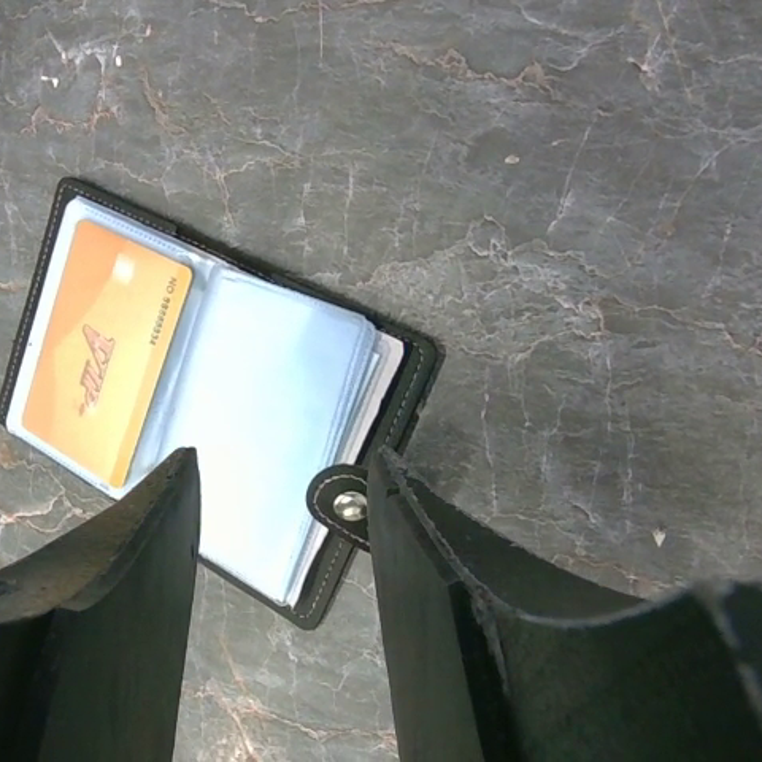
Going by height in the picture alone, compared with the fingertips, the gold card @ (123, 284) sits higher.
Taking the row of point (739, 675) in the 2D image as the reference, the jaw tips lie above it.
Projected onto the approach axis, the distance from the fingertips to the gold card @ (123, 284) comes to 10 centimeters.
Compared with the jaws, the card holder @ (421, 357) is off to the right.
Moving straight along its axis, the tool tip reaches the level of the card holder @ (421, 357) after 5 centimeters.
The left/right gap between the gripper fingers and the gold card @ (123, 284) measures 6 centimeters left.
